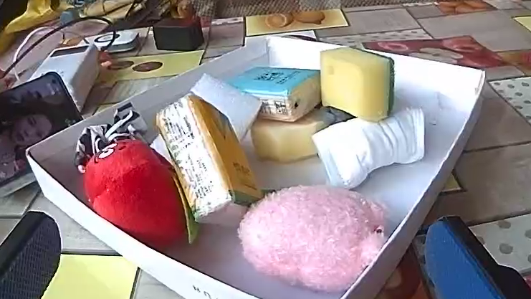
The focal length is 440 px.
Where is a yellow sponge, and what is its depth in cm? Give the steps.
Pixel: (356, 81)
Edges: (356, 49), (356, 117)
Apparent span = 117 - 49 = 68 px
True span: about 4.6 cm
Depth = focal length * true span / apparent span = 440 * 4.6 / 68 = 29.8 cm
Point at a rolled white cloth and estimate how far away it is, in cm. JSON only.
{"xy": [370, 143], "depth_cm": 27.6}
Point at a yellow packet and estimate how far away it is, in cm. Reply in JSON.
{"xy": [208, 165], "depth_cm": 23.0}
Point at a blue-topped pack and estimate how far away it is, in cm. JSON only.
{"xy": [273, 89], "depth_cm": 32.1}
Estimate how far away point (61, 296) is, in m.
0.220
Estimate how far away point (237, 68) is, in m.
0.460
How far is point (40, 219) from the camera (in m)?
0.100
